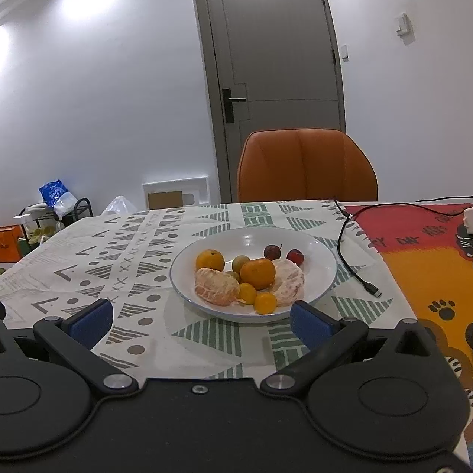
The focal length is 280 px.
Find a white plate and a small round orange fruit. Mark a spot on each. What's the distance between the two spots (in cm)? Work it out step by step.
White plate: at (248, 242), depth ~ 42.4 cm
Small round orange fruit: at (209, 259), depth ~ 37.2 cm
Difference in the image plane ~ 6.5 cm
Depth difference = 42.4 - 37.2 = 5.2 cm
Total distance = sqrt(difference in the image plane**2 + depth difference**2) = sqrt(6.5**2 + 5.2**2) = 8.3 cm
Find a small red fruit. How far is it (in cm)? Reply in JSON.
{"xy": [294, 255], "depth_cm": 36.7}
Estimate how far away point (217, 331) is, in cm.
29.2
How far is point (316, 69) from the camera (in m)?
1.49
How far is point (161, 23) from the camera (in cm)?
147.7
